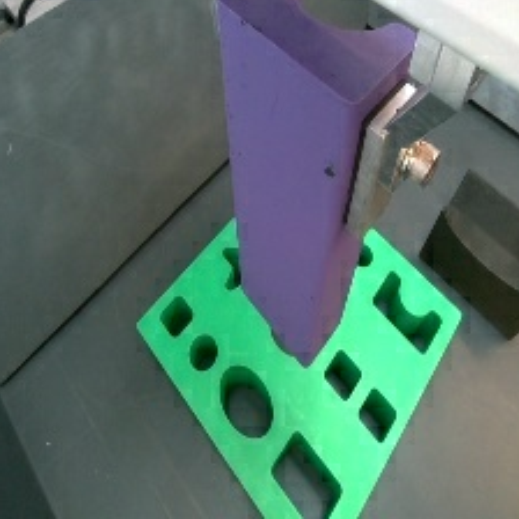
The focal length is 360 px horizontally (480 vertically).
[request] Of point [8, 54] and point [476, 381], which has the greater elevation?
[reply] point [8, 54]
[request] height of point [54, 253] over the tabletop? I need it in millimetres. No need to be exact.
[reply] 59
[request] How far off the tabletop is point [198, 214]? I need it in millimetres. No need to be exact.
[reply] 0
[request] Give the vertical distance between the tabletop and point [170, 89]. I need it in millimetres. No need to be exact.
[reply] 80
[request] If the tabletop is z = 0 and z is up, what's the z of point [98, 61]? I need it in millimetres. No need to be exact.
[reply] 134
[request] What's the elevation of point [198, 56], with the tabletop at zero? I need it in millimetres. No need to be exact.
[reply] 85
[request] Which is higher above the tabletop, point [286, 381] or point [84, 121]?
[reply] point [84, 121]
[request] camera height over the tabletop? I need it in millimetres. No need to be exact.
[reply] 379
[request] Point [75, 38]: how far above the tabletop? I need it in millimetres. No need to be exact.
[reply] 158
